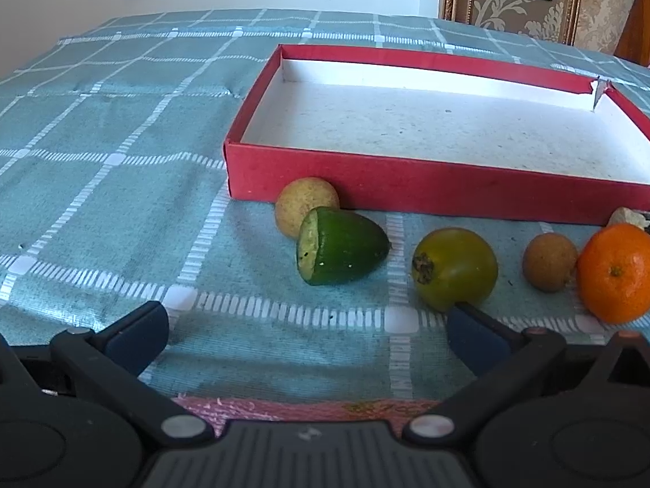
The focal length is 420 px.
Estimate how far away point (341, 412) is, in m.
0.124
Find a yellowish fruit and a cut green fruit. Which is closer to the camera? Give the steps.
Yellowish fruit: pixel (302, 194), depth ~ 18.6 cm
Cut green fruit: pixel (340, 245), depth ~ 16.1 cm
Depths: 16.1 < 18.6
Closer to the camera: cut green fruit
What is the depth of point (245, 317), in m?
0.159
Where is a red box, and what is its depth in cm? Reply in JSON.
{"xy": [406, 130], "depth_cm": 28.5}
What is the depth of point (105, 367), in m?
0.076
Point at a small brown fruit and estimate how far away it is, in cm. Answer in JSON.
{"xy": [548, 261], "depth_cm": 16.0}
